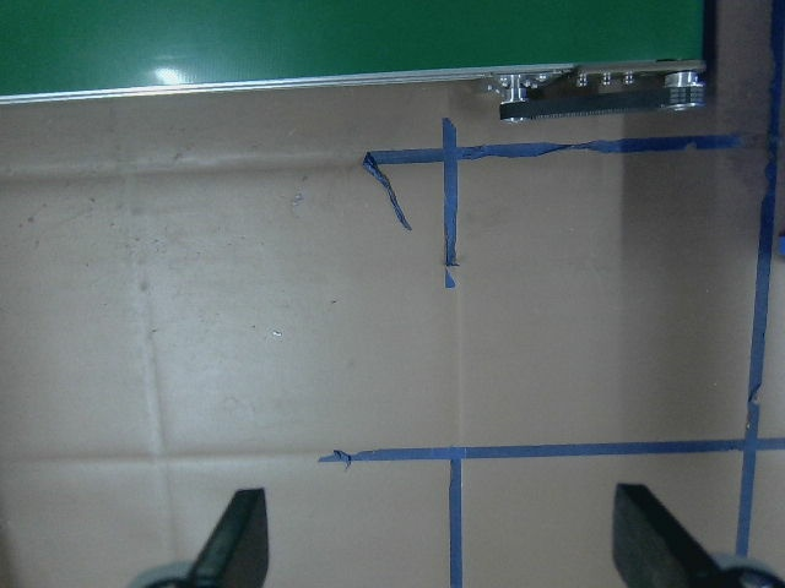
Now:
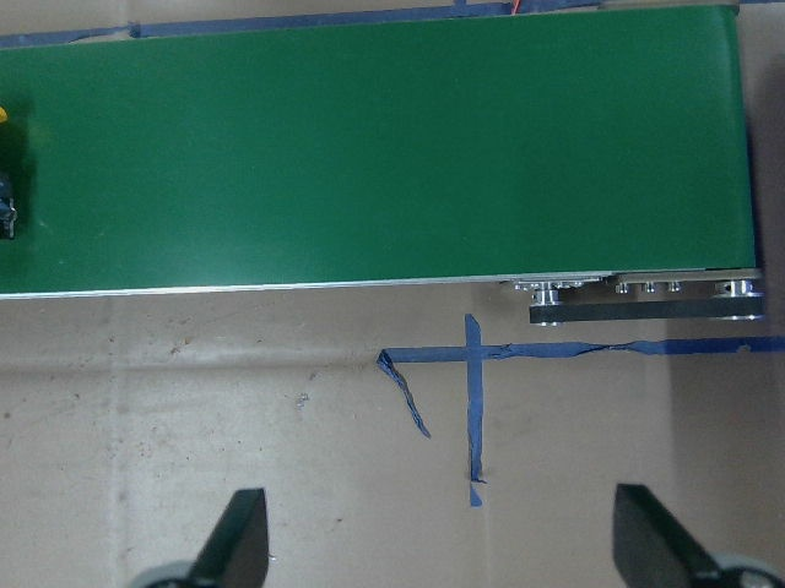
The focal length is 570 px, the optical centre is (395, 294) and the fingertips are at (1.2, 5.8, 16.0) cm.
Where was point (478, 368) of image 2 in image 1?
[454, 167]
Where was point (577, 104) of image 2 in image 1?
out of view
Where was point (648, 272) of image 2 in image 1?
[606, 64]
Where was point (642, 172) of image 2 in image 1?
out of view
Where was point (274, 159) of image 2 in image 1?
out of view
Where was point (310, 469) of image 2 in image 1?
[307, 260]
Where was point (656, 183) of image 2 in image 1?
out of view
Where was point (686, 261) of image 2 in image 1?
[639, 52]
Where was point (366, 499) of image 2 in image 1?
[356, 283]
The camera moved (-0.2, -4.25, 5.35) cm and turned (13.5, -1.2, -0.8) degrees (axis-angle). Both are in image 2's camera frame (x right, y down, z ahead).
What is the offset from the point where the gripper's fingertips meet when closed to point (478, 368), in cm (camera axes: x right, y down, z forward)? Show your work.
Same point in image 1: (454, 167)
Lens distortion: small
Without the rotation = (454, 167) rotated by (-13.5, 1.2, 0.8) degrees = (465, 304)
Parallax in y = 304 - 368 = -64 px
Pixels from centre = 304 - 294 = 10 px
Depth = (focal length * move down - pixels from centre * move ahead) / parallax = (570 * (-4.25) - 10 * 5.35) / (-64) = (-2422.5 - 53.5) / (-64) = -2476 / (-64) = 38.7 cm
Right of the camera = (x - centre x) * depth / focal length = (478 - 395) * 38.7 / 570 = 5.6 cm
Down from the camera = (y - centre y) * depth / focal length = (368 - 294) * 38.7 / 570 = 5.0 cm
Offset = (right, down, depth) - fingertips = (5.6, 5.0, 38.7) - (1.2, 5.8, 16.0) = (4.4, -0.8, 22.7) cm
Between the fingers? no
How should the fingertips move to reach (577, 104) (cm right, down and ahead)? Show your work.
Same point in image 1: out of view, so can't triangulate
Depth by eye: about 32.4 cm
Right of the camera = (x - centre x) * depth / focal length = (577 - 395) * 32.4 / 570 = 10.3 cm
Down from the camera = (y - centre y) * depth / focal length = (104 - 294) * 32.4 / 570 = -10.8 cm
Offset = (right, down, depth) - fingertips = (10.3, -10.8, 32.4) - (1.2, 5.8, 16.0) = (9.1, -16.6, 16.4) cm
Between the fingers? no
